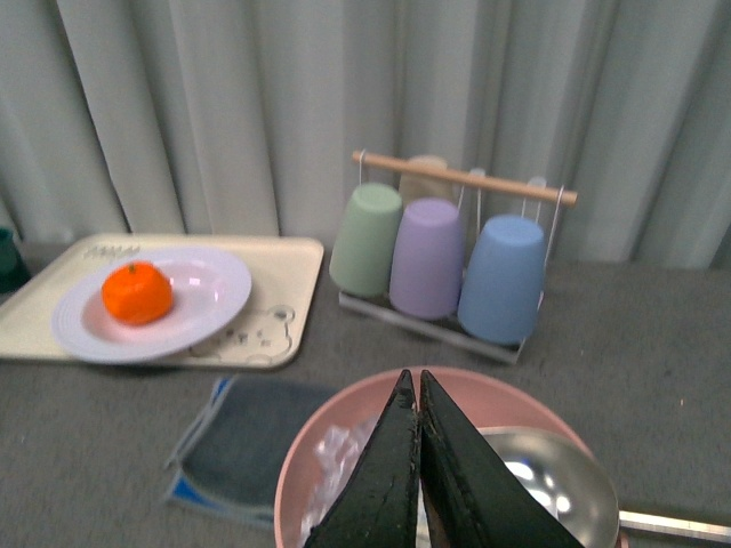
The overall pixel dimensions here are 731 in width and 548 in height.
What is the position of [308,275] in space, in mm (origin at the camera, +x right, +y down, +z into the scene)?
(-80, -5, 637)

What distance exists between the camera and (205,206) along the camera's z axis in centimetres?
68.6

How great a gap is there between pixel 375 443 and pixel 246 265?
615 millimetres

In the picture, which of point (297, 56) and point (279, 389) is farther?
point (297, 56)

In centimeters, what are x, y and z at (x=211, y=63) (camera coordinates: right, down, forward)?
(-18.5, -26.0, 54.2)

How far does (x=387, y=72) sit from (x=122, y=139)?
1.180 feet

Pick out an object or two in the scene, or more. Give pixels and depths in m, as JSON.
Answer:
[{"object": "pink bowl", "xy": [344, 438], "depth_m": 0.319}]

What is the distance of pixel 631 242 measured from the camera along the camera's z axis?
2.203 ft

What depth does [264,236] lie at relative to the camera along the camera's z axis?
0.71 metres

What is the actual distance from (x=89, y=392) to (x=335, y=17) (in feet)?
1.59

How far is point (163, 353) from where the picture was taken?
46.2 cm

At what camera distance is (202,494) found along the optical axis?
36.2cm

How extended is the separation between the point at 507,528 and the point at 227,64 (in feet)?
1.96

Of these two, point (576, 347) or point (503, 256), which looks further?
point (576, 347)

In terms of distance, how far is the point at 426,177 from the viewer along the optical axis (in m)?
0.51

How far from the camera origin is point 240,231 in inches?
27.61

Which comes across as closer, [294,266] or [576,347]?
[576,347]

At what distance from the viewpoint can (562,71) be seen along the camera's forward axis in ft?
1.77
